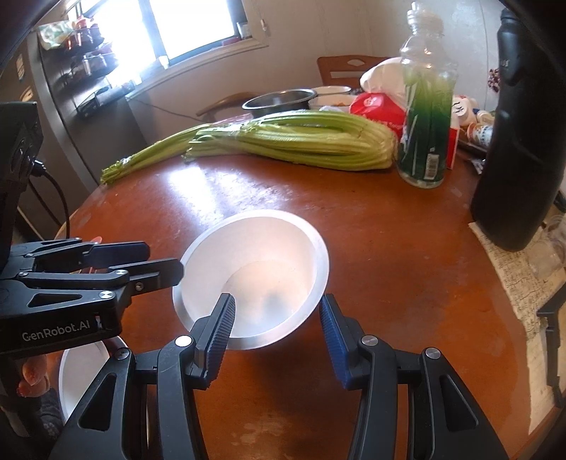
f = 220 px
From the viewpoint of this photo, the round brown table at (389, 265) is 174 millimeters away.
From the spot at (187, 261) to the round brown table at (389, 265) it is 167 millimeters.
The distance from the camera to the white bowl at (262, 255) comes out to 183 millimeters.
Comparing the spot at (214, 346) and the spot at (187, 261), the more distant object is the spot at (187, 261).
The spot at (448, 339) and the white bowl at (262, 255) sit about 172 millimeters from each other.
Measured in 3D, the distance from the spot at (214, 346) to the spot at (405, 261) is 171 millimeters.
